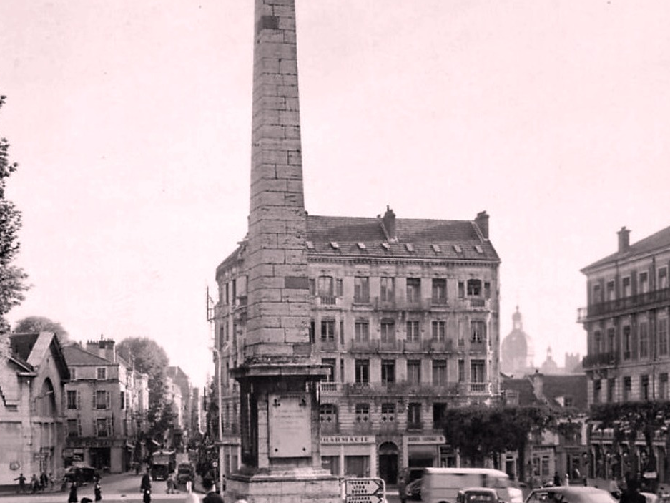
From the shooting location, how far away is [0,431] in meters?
64.6

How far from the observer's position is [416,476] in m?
55.5

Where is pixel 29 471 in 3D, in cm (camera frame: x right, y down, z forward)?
(-1609, 1159, 6525)

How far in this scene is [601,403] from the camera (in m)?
55.6

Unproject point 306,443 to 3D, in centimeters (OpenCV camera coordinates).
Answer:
(-68, 453, 2955)

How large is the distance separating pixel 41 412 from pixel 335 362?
1643cm

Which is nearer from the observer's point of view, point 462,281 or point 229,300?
point 229,300

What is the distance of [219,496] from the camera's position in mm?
18101

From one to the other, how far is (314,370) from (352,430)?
125ft

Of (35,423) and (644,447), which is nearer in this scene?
(644,447)

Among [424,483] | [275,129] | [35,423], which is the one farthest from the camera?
[35,423]

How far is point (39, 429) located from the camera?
6728cm

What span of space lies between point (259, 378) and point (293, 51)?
25.3ft

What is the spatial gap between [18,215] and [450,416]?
129 ft

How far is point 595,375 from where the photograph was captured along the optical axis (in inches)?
2016

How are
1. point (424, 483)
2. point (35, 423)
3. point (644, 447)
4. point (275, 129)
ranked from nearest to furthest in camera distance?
point (275, 129) < point (424, 483) < point (644, 447) < point (35, 423)

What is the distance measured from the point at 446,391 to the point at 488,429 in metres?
6.18

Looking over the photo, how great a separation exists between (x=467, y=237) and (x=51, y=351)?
2365 cm

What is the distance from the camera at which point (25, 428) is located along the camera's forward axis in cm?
6544

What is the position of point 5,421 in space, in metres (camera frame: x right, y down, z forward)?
(-17.27, 8.94, 64.75)

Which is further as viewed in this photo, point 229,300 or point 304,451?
point 229,300

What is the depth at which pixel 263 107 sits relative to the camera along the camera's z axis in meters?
29.3

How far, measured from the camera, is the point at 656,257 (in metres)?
38.0
